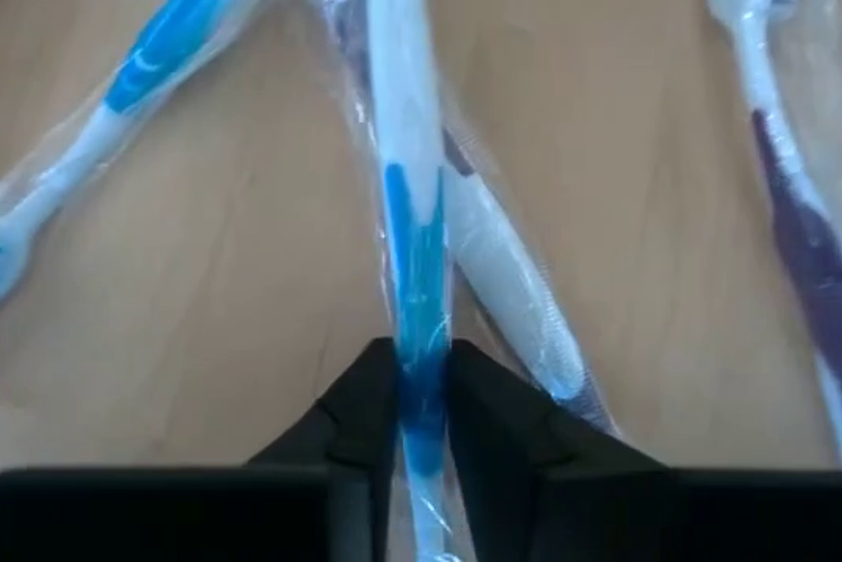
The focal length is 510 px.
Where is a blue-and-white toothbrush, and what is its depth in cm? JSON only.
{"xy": [403, 72], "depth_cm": 10.5}
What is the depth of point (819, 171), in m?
0.108
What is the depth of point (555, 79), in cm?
11.0
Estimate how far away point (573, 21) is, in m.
0.112
